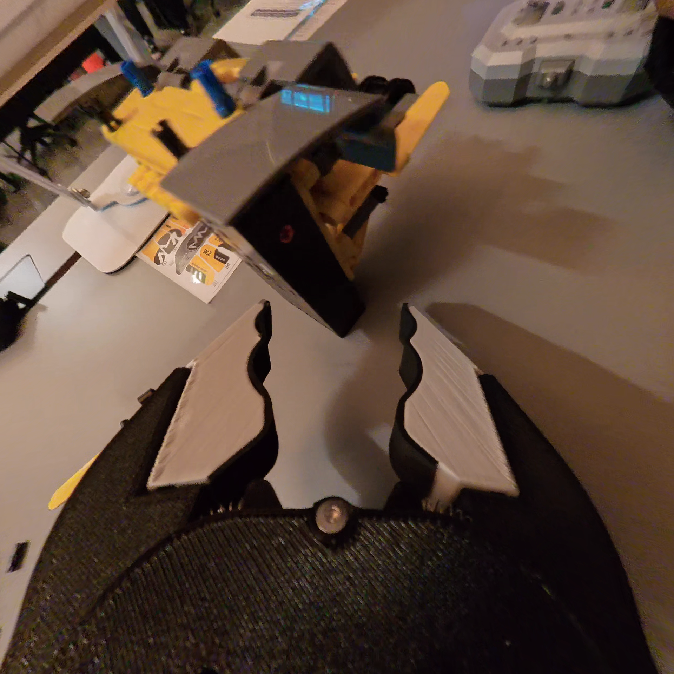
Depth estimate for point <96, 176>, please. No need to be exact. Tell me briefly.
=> Roughly 38 cm.
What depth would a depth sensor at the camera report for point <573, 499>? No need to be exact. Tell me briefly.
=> 6 cm or so.
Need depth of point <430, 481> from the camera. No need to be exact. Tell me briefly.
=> Somewhere near 7 cm.
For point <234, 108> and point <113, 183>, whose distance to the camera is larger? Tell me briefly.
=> Point <113, 183>, I'd say.
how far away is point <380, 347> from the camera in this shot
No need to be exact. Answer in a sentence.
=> The camera is 16 cm from point <380, 347>.
